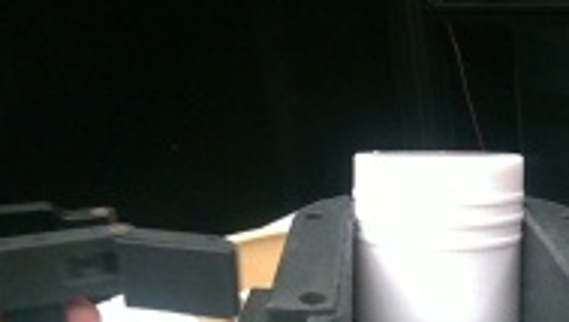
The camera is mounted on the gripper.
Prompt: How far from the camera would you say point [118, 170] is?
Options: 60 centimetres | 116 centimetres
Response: 116 centimetres

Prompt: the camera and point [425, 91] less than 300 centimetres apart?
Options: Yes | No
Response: Yes

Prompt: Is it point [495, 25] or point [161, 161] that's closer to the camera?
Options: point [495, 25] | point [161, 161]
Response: point [161, 161]

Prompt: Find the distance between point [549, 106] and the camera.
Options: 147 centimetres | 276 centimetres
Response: 147 centimetres

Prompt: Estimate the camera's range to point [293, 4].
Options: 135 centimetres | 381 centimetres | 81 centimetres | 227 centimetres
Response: 135 centimetres

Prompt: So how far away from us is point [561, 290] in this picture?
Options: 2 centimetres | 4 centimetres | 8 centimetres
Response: 8 centimetres

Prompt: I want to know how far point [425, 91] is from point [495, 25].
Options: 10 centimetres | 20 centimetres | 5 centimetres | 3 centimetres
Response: 20 centimetres

